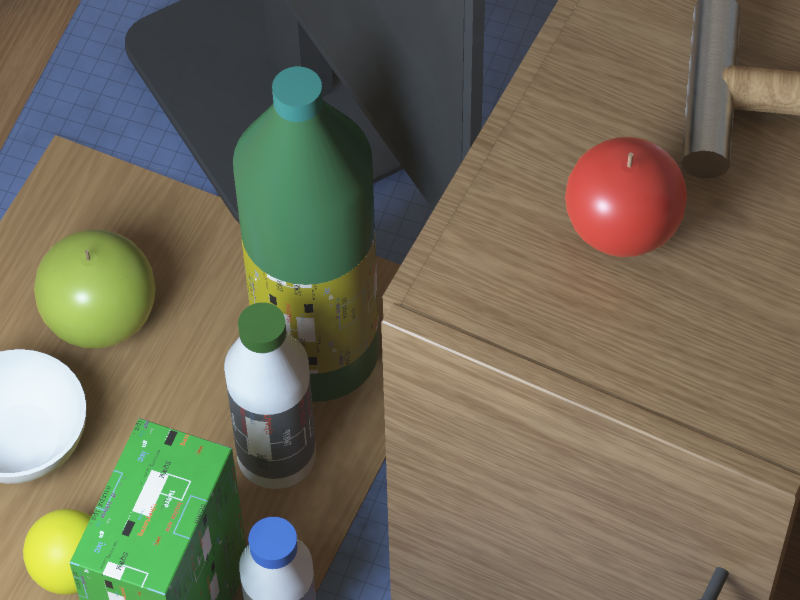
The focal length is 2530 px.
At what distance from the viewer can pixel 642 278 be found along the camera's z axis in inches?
54.47

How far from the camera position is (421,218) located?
1.85 metres

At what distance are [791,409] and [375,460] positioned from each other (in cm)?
46.5

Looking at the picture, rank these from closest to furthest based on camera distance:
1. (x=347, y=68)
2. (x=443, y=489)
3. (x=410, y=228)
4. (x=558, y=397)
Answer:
1. (x=558, y=397)
2. (x=443, y=489)
3. (x=347, y=68)
4. (x=410, y=228)

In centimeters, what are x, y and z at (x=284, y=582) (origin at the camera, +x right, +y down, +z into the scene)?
(-7.3, 17.7, 158.7)

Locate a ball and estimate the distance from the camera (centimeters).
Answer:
[54, 549], 165.0 centimeters

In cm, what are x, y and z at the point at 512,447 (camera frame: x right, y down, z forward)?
(6.3, 8.3, 141.7)

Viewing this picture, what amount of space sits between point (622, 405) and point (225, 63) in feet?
2.18

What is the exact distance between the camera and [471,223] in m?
1.40

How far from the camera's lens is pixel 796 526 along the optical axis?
4.933ft

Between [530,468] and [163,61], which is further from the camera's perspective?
[163,61]

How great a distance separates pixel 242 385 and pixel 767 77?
41.1 cm

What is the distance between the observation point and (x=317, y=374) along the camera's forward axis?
1.74m

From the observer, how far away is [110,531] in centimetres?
153.3

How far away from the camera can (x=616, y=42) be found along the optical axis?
4.817 ft

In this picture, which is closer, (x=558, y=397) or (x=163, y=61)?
(x=558, y=397)

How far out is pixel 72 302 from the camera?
1.73 meters

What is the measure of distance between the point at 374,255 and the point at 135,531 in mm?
262
